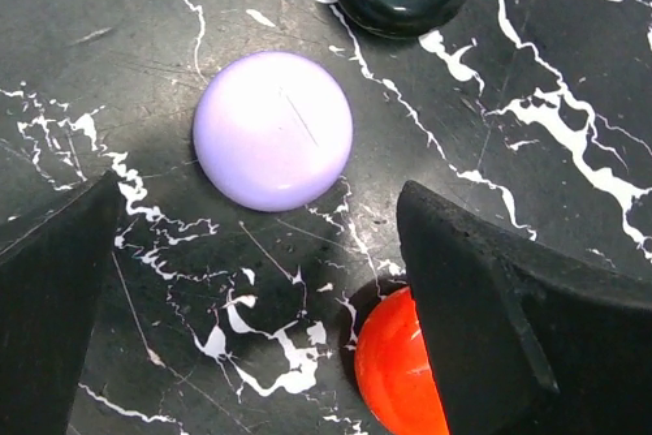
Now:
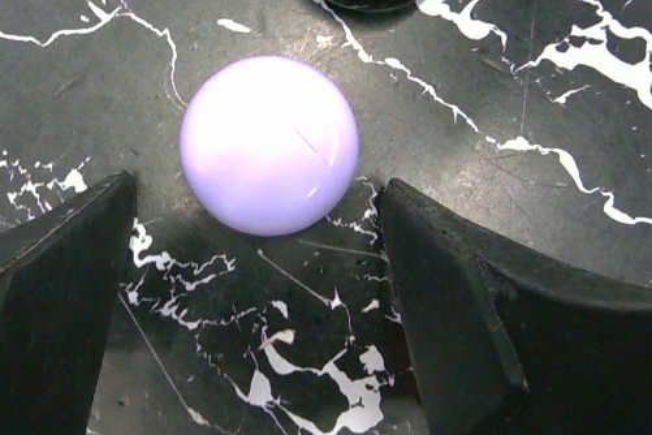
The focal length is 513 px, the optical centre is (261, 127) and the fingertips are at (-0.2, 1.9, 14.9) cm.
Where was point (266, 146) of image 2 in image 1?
[276, 132]
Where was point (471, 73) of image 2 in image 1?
[449, 108]
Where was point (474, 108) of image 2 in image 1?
[445, 138]
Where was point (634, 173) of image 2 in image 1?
[555, 219]
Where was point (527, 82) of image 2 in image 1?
[492, 126]
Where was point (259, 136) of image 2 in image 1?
[272, 121]
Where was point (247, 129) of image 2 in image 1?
[263, 113]
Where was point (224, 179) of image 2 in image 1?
[232, 151]
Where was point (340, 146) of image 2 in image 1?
[338, 146]
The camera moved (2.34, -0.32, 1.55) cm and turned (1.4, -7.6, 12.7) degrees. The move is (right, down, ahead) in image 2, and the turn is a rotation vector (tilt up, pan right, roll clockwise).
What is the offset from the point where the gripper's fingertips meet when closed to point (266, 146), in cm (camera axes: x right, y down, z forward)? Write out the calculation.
Match in image 1: (276, 132)
Lens distortion: small
Corrected for the turn = (276, 132) rotated by (-1.4, 7.6, -12.7) degrees = (346, 134)
Shift in x = 346 - 266 = 80 px
Pixels from centre = 346 - 261 = 85 px
Depth = (focal length * move right - pixels from centre * move ahead) / shift = (513 * 2.34 - 85 * 1.55) / 80 = (1200.42 - 131.75) / 80 = 1068.67 / 80 = 13.4 cm
Right of the camera = (x - centre x) * depth / focal length = (266 - 261) * 13.4 / 513 = 0.1 cm
Down from the camera = (y - centre y) * depth / focal length = (146 - 127) * 13.4 / 513 = 0.5 cm
Offset = (right, down, depth) - fingertips = (0.1, 0.5, 13.4) - (-0.2, 1.9, 14.9) = (0.3, -1.4, -1.5) cm
If I closed now, would that point be between the fingertips? no
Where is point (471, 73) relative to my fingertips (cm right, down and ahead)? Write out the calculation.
Match in image 1: (449, 108)
Lens distortion: small
Corrected for the turn = (449, 108) rotated by (-1.4, 7.6, -12.7) degrees = (522, 69)
Shift in x = 522 - 471 = 51 px
Pixels from centre = 522 - 261 = 261 px
Depth = (focal length * move right - pixels from centre * move ahead) / shift = (513 * 2.34 - 261 * 1.55) / 51 = (1200.42 - 404.55) / 51 = 795.87 / 51 = 15.6 cm
Right of the camera = (x - centre x) * depth / focal length = (471 - 261) * 15.6 / 513 = 6.4 cm
Down from the camera = (y - centre y) * depth / focal length = (73 - 127) * 15.6 / 513 = -1.6 cm
Offset = (right, down, depth) - fingertips = (6.4, -1.6, 15.6) - (-0.2, 1.9, 14.9) = (6.6, -3.5, 0.7) cm
If I closed now, would that point be between the fingertips? no
